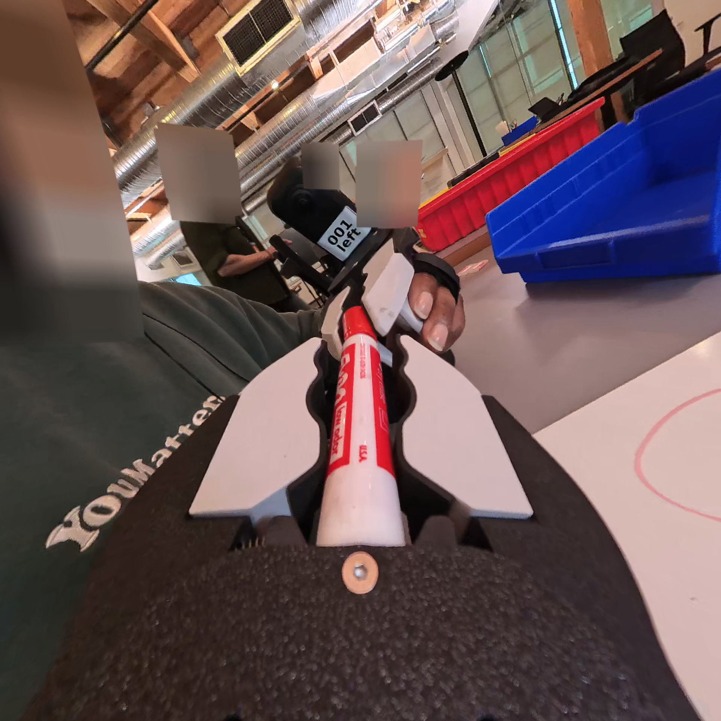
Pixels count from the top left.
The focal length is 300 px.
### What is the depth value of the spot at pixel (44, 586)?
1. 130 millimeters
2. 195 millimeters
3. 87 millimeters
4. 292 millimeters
1

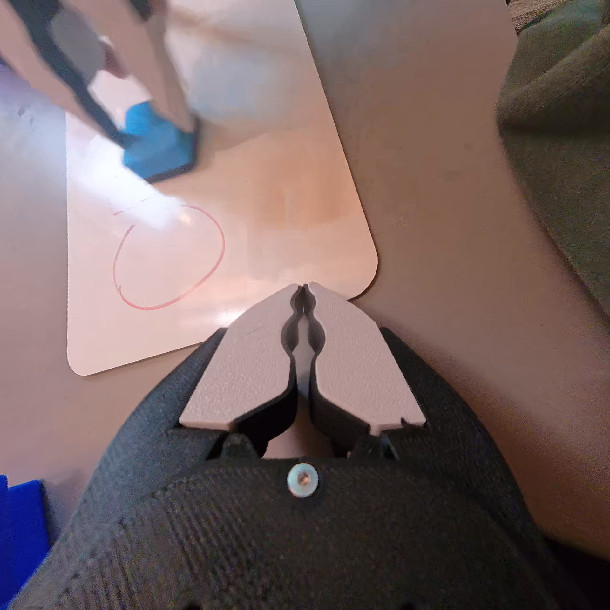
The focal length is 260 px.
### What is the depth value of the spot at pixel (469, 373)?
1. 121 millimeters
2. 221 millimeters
1

